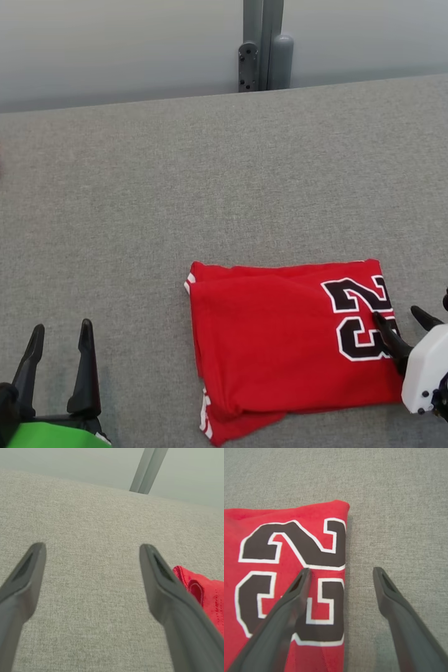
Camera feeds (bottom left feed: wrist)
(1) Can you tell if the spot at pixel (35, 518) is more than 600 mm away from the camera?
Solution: No
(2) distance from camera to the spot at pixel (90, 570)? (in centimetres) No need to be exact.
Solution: 24 cm
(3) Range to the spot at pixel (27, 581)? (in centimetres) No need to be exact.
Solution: 8 cm
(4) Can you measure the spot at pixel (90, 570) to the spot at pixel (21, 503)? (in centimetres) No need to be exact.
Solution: 14 cm
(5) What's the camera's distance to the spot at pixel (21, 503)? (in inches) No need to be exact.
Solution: 11 in
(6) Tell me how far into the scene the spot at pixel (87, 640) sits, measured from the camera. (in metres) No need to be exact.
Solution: 0.19 m
